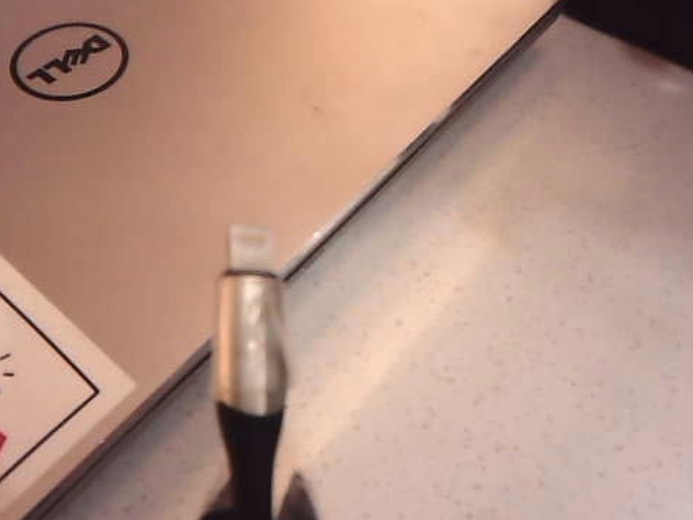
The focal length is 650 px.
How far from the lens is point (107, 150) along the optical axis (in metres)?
0.206

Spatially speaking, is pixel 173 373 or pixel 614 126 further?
pixel 614 126

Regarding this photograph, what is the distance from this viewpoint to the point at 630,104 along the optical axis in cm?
26.5

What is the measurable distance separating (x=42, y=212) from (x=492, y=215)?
0.482ft

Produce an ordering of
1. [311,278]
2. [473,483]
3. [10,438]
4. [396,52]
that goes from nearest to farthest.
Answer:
[10,438] < [473,483] < [311,278] < [396,52]

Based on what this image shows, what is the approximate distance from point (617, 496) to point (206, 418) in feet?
0.378

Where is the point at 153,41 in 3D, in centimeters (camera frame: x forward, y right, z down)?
(23.4, -7.0, -8.0)

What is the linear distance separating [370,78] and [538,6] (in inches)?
3.19

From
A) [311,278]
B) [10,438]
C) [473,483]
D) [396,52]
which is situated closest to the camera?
[10,438]

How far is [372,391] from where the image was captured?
19.4 centimetres

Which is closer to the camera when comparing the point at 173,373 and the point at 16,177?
the point at 173,373

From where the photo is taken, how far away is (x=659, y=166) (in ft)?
0.815

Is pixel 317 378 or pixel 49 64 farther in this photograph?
pixel 49 64

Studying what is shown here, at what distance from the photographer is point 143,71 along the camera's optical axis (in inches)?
8.89

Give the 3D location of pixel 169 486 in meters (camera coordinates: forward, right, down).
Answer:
(0.176, -0.047, 0.060)

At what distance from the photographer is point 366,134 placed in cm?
21.8

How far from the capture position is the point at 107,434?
0.528 feet

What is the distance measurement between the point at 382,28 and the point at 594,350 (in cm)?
13.8

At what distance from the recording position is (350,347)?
0.201 m

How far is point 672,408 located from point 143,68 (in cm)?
20.3

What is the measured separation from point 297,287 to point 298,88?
7.1 cm

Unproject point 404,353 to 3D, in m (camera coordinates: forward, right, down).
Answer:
(0.201, 0.018, 0.029)

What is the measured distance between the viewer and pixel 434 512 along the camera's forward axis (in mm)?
178
